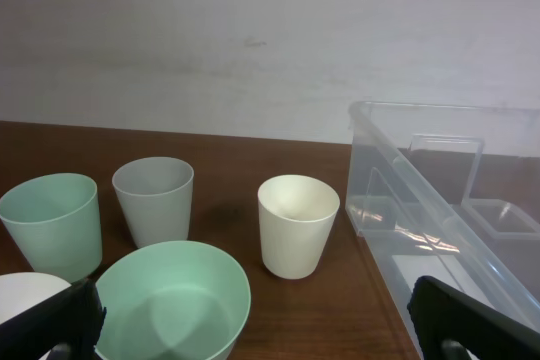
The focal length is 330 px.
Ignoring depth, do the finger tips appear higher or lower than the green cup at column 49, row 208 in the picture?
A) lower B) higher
A
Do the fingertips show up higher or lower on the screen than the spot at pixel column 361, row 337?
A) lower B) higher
B
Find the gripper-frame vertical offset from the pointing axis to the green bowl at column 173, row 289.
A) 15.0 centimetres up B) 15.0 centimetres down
B
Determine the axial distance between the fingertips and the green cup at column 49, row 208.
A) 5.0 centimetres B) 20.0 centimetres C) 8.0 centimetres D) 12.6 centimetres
B
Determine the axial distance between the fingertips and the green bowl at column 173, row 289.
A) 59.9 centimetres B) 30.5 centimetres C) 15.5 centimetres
C
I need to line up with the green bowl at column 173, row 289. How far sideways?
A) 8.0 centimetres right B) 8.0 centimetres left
B
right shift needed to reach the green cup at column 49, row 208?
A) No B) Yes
A
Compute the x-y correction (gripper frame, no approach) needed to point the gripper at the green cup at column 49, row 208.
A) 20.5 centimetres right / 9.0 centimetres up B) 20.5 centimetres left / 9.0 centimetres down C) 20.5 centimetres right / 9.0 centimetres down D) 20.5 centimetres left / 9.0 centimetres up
B
